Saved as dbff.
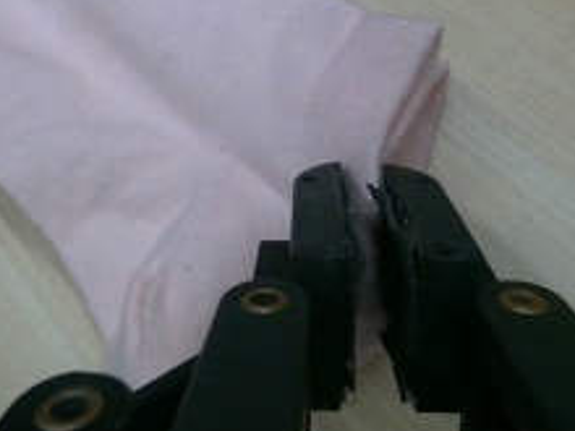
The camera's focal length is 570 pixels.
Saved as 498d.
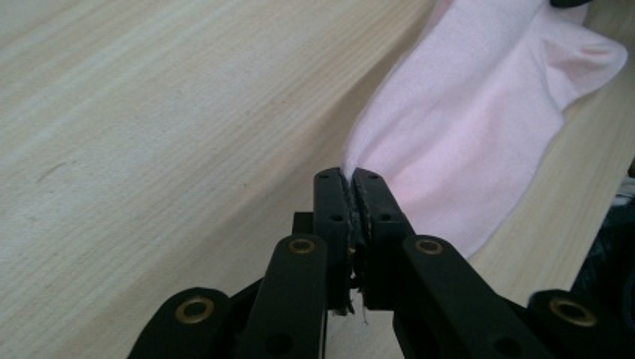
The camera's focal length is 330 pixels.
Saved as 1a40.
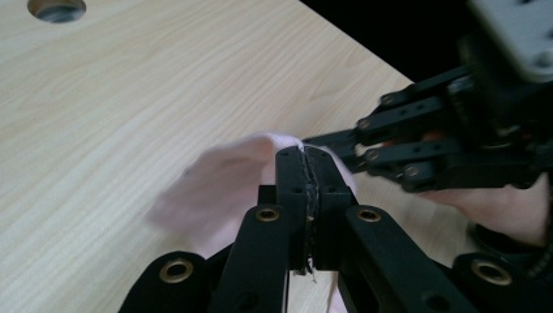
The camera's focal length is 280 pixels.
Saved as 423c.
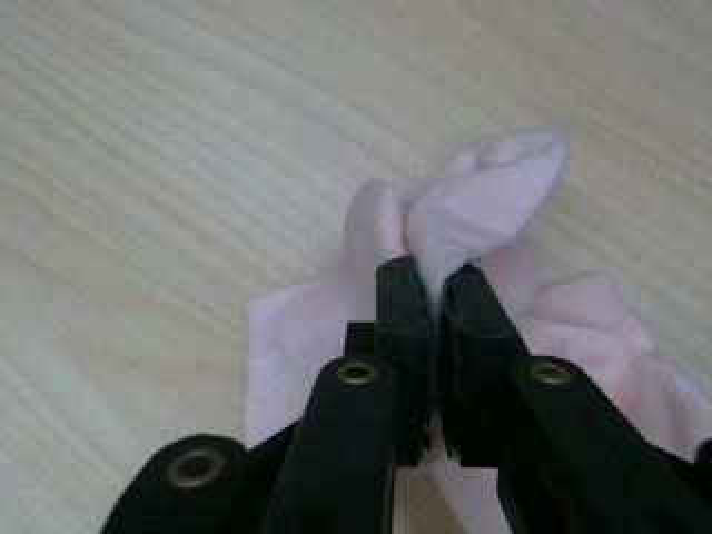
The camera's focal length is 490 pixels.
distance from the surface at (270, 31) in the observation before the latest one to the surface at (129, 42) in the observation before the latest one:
168 millimeters
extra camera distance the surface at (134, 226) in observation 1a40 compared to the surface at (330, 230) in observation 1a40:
133 millimeters
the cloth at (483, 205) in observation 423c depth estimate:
115 millimeters
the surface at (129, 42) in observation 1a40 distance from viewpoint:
295 millimeters
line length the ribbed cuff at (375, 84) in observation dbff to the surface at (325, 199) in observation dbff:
28 millimeters
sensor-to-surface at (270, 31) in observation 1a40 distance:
366 millimeters
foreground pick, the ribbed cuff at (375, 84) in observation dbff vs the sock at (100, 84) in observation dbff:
The ribbed cuff
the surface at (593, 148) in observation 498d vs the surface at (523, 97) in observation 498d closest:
The surface at (523, 97) in observation 498d
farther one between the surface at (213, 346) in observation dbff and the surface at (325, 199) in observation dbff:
The surface at (325, 199) in observation dbff
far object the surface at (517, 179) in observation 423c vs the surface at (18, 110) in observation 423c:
The surface at (18, 110) in observation 423c
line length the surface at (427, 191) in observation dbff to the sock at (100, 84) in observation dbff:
76 millimeters
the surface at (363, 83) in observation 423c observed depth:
195 millimeters
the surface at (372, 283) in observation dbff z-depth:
88 millimeters
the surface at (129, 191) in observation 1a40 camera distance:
225 millimeters
